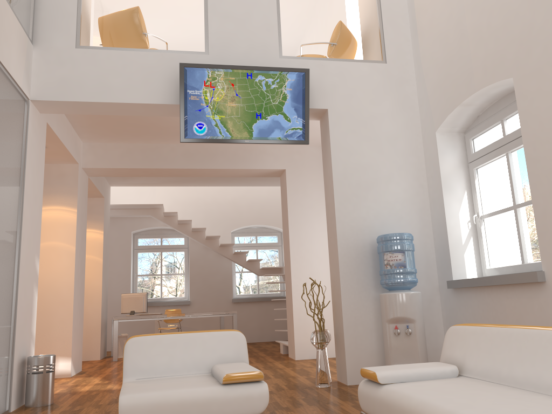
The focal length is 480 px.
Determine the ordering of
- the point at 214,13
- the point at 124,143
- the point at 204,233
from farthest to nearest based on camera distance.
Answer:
the point at 204,233
the point at 124,143
the point at 214,13

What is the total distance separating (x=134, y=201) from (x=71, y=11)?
643 cm

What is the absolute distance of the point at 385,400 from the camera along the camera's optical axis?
2638 mm

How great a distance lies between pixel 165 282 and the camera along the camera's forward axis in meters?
12.9

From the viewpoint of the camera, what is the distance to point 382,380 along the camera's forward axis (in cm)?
278

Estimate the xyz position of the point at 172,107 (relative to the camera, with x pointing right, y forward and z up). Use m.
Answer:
(-1.12, 5.20, 1.09)

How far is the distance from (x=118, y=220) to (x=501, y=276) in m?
8.88

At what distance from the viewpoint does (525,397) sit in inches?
87.1

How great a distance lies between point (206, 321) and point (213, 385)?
8.09 metres

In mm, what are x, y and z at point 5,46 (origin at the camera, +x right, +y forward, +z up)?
(-2390, 4227, 1418)

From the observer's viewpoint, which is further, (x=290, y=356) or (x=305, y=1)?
(x=290, y=356)

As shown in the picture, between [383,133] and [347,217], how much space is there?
110 centimetres

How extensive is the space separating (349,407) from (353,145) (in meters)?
2.80

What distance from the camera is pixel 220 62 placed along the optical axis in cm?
533

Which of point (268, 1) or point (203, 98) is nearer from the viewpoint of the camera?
point (203, 98)

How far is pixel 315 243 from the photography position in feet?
25.0

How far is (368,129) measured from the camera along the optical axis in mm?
5480

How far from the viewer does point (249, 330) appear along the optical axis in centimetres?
1103

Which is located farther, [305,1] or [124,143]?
[124,143]

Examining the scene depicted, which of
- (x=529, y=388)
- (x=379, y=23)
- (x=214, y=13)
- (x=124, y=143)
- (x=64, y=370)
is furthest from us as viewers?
(x=124, y=143)

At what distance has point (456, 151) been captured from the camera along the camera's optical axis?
527 centimetres

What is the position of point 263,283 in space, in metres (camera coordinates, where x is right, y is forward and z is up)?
(-0.34, 13.41, -2.14)

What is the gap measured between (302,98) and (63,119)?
3204mm
